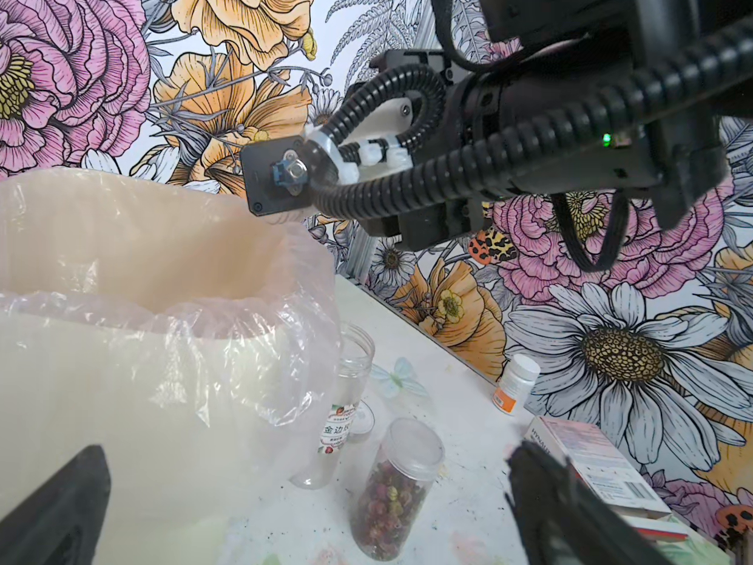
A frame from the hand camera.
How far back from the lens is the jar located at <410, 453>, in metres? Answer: 0.367 metres
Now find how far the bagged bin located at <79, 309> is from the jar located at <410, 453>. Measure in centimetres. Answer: 30.6 centimetres
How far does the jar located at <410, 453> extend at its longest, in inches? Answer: 5.2 inches
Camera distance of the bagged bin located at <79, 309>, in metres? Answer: 0.181 metres
